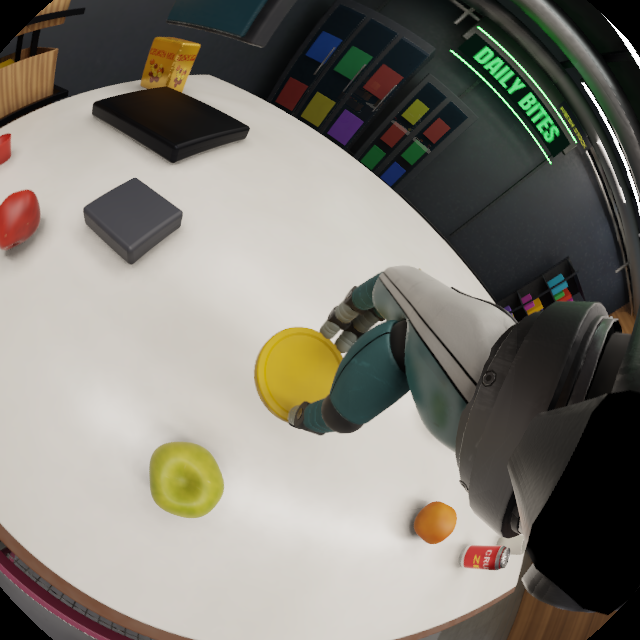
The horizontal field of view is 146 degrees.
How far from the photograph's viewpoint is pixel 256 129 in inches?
26.34

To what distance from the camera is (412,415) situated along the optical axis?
46.3 centimetres

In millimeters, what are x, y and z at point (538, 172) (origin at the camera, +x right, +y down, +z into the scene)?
(3463, -2338, 2399)

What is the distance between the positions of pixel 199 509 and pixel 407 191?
4467 millimetres

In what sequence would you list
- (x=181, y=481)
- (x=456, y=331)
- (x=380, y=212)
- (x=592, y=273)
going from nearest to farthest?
1. (x=456, y=331)
2. (x=181, y=481)
3. (x=380, y=212)
4. (x=592, y=273)

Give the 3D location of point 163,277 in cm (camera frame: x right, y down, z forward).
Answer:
(-22.9, -6.2, 31.6)

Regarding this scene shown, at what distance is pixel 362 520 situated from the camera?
30.5 cm

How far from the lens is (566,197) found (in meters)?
2.37

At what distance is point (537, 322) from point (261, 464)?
327 mm

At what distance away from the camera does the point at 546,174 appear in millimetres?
2340

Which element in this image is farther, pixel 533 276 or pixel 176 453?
pixel 533 276

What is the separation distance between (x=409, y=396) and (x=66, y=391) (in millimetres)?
577

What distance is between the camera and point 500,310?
0.07 metres

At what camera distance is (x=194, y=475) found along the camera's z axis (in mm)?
178

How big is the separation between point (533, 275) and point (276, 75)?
19.214ft

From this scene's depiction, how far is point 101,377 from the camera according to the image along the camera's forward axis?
8.48 inches

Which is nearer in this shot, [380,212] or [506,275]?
[380,212]

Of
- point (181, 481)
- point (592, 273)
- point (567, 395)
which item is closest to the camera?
point (567, 395)

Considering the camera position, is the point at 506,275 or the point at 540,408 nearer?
the point at 540,408

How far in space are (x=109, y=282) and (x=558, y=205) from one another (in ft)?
17.18

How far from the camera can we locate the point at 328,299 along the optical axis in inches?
18.78

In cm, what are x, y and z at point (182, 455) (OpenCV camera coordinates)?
(-12.4, 12.3, 18.1)

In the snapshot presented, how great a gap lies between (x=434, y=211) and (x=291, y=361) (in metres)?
4.46
